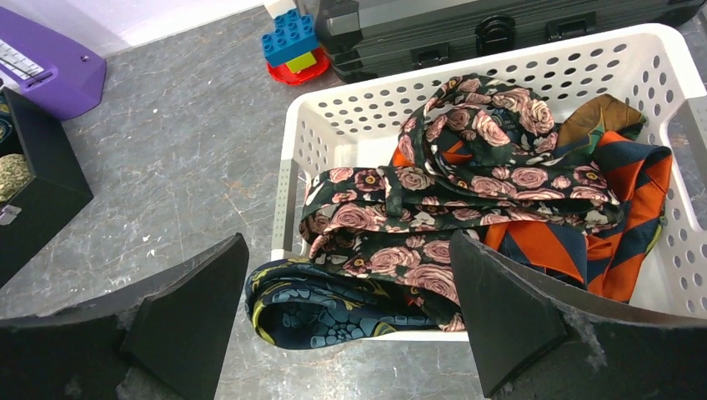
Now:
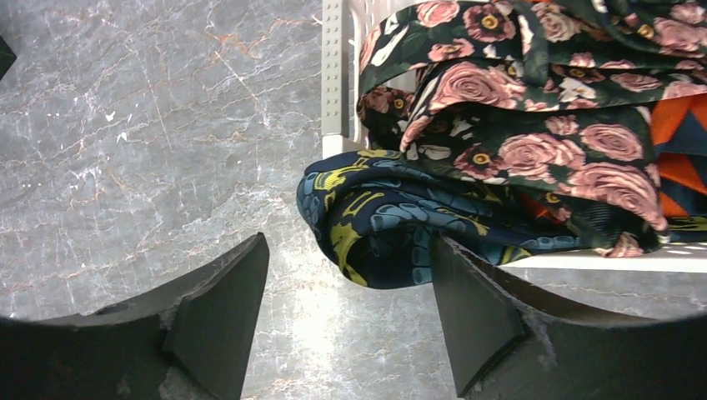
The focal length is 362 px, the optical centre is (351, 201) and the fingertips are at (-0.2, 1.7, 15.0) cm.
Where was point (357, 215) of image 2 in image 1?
[268, 294]
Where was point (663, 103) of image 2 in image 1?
[490, 228]
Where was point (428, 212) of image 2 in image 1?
[314, 294]
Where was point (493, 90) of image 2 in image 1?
[363, 219]
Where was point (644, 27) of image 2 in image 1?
[460, 182]
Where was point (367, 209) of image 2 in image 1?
[275, 291]
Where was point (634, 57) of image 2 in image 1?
[467, 199]
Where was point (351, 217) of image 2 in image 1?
[264, 296]
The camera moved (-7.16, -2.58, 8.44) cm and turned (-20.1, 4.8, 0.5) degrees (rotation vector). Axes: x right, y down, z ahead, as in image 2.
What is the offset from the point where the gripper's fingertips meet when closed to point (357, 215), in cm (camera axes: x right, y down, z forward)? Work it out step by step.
In image 1: (268, 294)
Lens distortion: small
Corrected for the turn = (268, 294) rotated by (20.1, -4.8, -0.5) degrees = (238, 166)
Parallax in x = 238 - 357 = -119 px
Pixels from centre = 238 - 351 = -113 px
Depth = (focal length · move right - pixels from centre · move ahead) / parallax = (362 · (-7.16) - (-113) · 8.44) / (-119) = (-2591.92 - (-953.72)) / (-119) = -1638.2 / (-119) = 13.8 cm
Right of the camera = (x - centre x) · depth / focal length = (357 - 351) · 13.8 / 362 = 0.2 cm
Down from the camera = (y - centre y) · depth / focal length = (215 - 201) · 13.8 / 362 = 0.5 cm
Offset = (right, down, depth) - fingertips = (0.2, 0.5, 13.8) - (-0.2, 1.7, 15.0) = (0.4, -1.2, -1.2) cm
Would the fingertips close on that exact spot? maybe
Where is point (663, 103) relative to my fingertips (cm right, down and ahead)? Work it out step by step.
In image 1: (490, 228)
Lens distortion: small
Corrected for the turn = (490, 228) rotated by (20.1, -4.8, -0.5) degrees = (460, 98)
Parallax in x = 460 - 663 = -203 px
Pixels from centre = 460 - 351 = 109 px
Depth = (focal length · move right - pixels from centre · move ahead) / parallax = (362 · (-7.16) - 109 · 8.44) / (-203) = (-2591.92 - 919.96) / (-203) = -3511.88 / (-203) = 17.3 cm
Right of the camera ≈ 15.1 cm
Down from the camera ≈ -4.7 cm
Offset = (right, down, depth) - fingertips = (15.1, -4.7, 17.3) - (-0.2, 1.7, 15.0) = (15.3, -6.4, 2.3) cm
Would the fingertips close on that exact spot? no
